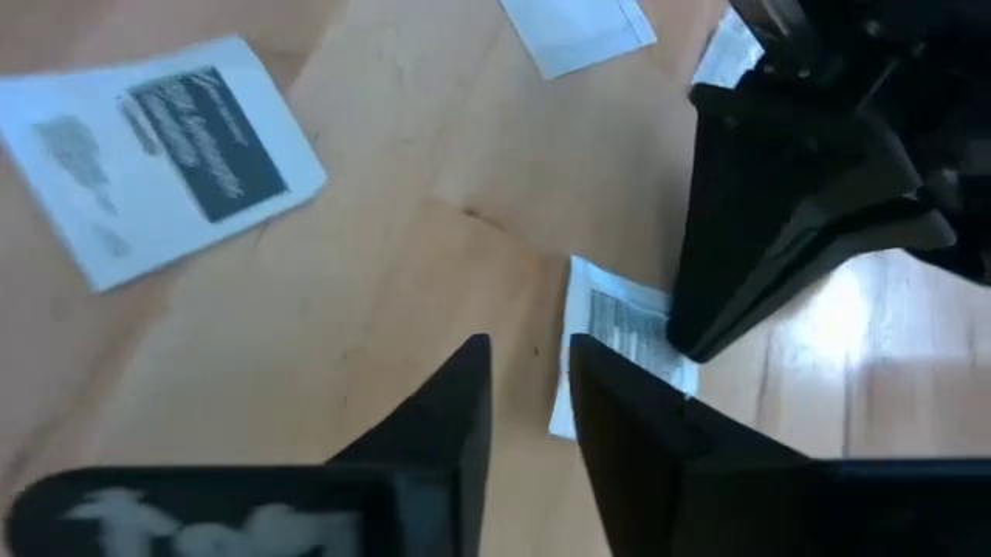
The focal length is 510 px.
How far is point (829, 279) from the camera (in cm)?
20.3
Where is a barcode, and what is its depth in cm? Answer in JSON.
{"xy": [624, 325], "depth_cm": 15.8}
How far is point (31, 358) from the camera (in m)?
0.10
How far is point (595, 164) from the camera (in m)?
0.17
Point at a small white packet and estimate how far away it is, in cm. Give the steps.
Location: (163, 155)
Edge pixels: (124, 65), (204, 244)
Apparent size = sqrt((204 - 124)^2 + (244 - 65)^2) = 196 px
Actual size: about 4.7 cm
Distance = focal length * actual size / apparent size = 510 * 4.7 / 196 = 12.2 cm
